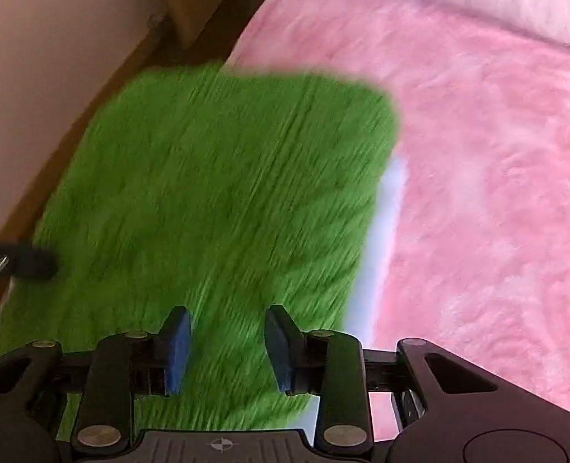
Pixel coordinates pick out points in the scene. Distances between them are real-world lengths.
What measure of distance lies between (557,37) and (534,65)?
79 mm

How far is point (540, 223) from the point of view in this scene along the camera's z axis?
352 mm

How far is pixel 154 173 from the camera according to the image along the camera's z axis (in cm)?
23.2

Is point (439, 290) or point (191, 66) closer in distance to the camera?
point (439, 290)

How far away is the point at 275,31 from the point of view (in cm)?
54.3

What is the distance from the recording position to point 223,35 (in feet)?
4.89

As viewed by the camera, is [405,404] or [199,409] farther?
[199,409]

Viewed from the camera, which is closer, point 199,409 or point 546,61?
point 199,409

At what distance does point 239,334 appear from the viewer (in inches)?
6.88

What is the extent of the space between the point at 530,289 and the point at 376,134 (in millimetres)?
198

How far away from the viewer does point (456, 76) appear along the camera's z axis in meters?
0.47

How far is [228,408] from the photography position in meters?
0.16

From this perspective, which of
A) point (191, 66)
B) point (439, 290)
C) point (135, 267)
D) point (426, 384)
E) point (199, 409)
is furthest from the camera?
point (191, 66)

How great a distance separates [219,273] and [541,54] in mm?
579

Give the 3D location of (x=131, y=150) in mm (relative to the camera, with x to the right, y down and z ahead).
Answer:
(-97, -51, 251)

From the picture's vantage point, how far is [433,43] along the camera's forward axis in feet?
1.67

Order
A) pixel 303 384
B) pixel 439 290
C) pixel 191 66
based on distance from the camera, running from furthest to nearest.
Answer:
1. pixel 191 66
2. pixel 439 290
3. pixel 303 384

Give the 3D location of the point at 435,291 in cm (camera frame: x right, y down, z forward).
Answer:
(12.3, 4.9, 32.5)

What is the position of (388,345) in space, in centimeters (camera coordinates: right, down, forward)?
(7.9, 8.5, 30.2)

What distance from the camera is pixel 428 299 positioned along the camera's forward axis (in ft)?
1.05

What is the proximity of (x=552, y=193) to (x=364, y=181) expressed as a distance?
0.865 ft

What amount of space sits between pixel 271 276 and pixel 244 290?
1.4 cm

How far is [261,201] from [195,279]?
0.178 feet
